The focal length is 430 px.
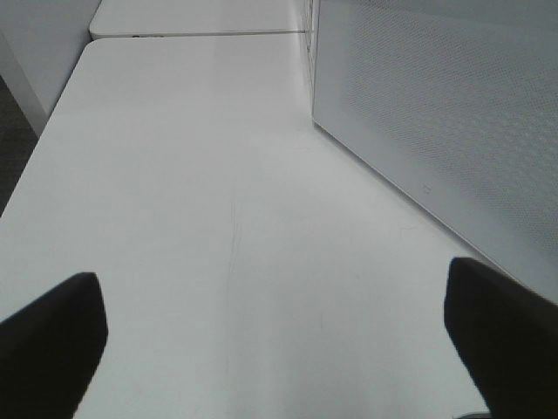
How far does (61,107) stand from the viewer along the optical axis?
0.579 meters

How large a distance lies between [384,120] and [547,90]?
16.0 cm

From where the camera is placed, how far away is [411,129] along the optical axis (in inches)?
15.99

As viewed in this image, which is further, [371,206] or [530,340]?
[371,206]

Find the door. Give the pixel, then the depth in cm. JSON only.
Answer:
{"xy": [453, 113], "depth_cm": 35.8}

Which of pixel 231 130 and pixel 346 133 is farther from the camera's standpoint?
pixel 231 130

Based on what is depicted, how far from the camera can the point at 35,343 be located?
0.089 m

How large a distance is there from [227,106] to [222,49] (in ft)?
0.455

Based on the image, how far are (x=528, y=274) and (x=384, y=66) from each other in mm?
222

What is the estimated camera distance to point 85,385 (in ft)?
0.358

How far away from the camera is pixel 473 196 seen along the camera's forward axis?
0.383 meters

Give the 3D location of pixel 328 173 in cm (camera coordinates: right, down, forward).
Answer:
(5.8, -2.0, 48.9)

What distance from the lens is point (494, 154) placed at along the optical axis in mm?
343

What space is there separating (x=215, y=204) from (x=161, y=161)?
97 millimetres

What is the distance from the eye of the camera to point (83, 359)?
4.24 inches

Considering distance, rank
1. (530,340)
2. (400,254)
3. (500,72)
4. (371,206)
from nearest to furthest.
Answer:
1. (530,340)
2. (500,72)
3. (400,254)
4. (371,206)

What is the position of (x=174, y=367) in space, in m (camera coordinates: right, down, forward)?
(-0.084, 0.144, 0.353)

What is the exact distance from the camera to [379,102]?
0.425 m
